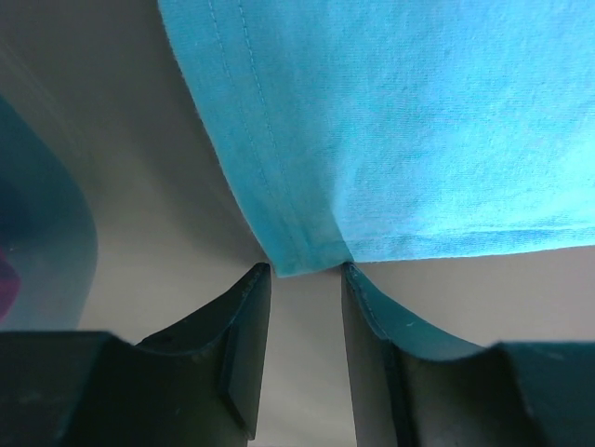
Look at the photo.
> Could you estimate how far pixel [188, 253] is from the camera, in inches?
Pixel [188, 253] sits about 5.9 in away.
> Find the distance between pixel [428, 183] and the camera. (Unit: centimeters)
Estimated at 11.0 cm.
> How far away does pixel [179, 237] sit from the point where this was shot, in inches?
It's about 5.6 in away.
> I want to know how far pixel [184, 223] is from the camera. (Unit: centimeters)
Close to 13.5 cm.
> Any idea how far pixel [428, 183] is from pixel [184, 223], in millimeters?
It comes to 86 mm.
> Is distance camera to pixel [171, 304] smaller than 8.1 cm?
nope
